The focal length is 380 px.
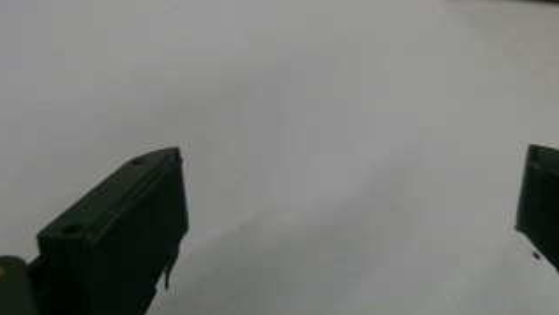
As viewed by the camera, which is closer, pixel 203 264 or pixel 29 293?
pixel 29 293

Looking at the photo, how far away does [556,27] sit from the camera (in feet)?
0.666

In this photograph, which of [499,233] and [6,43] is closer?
[499,233]

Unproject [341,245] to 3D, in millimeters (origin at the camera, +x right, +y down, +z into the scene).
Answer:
(21, 30, 131)

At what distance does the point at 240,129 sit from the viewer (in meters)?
0.154

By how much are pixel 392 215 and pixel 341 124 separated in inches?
1.72

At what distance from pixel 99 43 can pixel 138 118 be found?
4.9cm

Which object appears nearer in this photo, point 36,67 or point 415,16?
point 36,67

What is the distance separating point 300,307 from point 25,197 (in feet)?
0.321

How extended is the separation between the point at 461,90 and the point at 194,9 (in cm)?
13.6

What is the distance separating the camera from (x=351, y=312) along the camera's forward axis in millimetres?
119

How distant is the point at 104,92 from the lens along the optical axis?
0.161 meters

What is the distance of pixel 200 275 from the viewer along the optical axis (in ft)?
0.406

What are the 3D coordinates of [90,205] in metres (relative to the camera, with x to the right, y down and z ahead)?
(-0.033, 0.008, 0.070)

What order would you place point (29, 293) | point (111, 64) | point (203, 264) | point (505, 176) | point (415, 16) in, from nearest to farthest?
1. point (29, 293)
2. point (203, 264)
3. point (505, 176)
4. point (111, 64)
5. point (415, 16)

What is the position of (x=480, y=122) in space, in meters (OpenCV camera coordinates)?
(0.090, -0.016, 0.163)

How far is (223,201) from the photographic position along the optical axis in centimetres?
13.8

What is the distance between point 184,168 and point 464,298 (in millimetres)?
106

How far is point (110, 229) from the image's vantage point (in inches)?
2.57

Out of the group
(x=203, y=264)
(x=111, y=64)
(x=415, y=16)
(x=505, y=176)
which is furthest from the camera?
(x=415, y=16)

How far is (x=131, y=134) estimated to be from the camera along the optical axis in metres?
0.151

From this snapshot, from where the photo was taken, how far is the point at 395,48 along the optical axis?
185 millimetres

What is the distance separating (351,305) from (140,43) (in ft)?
0.468
